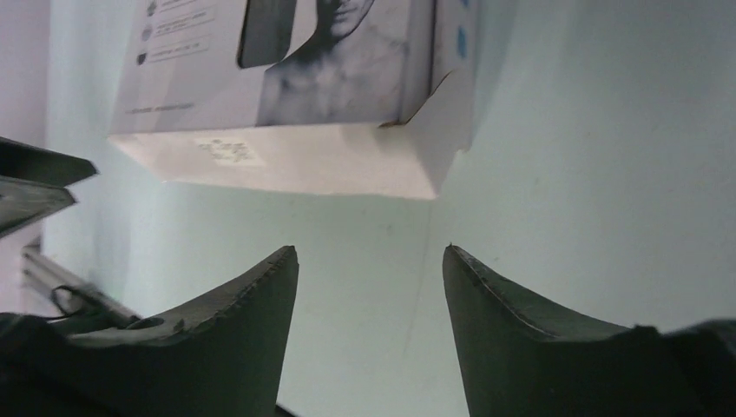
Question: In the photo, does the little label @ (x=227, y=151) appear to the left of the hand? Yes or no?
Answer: Yes

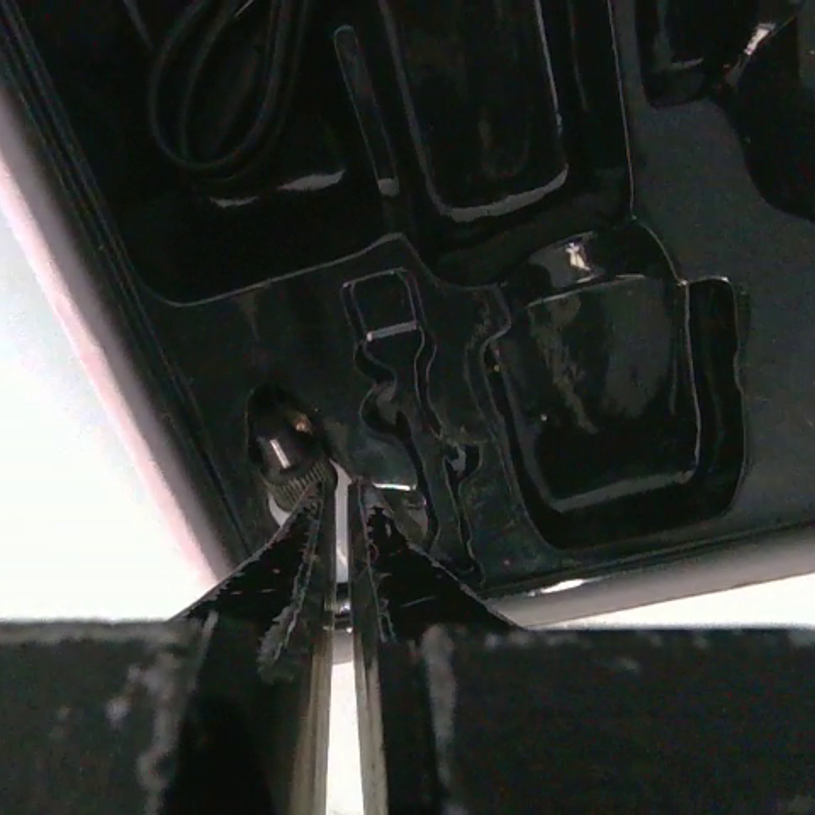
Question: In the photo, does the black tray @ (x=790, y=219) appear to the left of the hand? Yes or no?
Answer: No

